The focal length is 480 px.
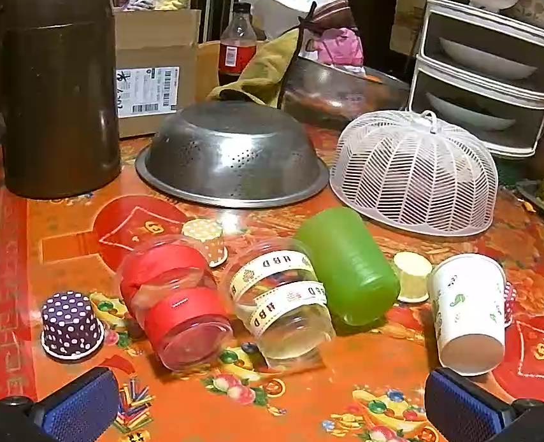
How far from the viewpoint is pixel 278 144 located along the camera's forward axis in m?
0.583

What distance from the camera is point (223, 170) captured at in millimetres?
552

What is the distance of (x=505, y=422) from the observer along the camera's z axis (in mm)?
91

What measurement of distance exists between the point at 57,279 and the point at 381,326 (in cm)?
29.2

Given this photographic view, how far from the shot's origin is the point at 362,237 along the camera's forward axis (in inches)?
15.53

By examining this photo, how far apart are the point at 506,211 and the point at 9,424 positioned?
2.253ft

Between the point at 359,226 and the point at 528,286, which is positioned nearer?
the point at 359,226

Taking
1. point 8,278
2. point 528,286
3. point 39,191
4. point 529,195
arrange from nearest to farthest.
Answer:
1. point 8,278
2. point 528,286
3. point 39,191
4. point 529,195

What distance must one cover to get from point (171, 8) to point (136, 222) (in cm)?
37.0

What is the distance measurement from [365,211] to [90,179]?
1.092ft

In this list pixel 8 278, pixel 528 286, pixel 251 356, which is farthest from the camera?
pixel 528 286

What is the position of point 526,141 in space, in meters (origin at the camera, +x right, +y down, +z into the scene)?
(0.424, -0.140, 0.707)

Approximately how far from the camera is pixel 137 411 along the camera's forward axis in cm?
29.0

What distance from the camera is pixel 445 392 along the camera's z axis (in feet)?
0.399

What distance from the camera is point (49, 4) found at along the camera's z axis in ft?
1.424

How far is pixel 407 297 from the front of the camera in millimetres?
422

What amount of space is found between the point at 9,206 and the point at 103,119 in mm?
153

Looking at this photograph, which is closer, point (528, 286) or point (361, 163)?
point (528, 286)

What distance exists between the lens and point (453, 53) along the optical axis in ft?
2.244

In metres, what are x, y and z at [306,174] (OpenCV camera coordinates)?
(0.043, -0.059, 0.604)

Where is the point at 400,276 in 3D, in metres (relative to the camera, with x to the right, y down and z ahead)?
(0.117, 0.049, 0.418)

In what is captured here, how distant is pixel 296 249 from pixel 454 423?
0.240m

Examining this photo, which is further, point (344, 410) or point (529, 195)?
point (529, 195)
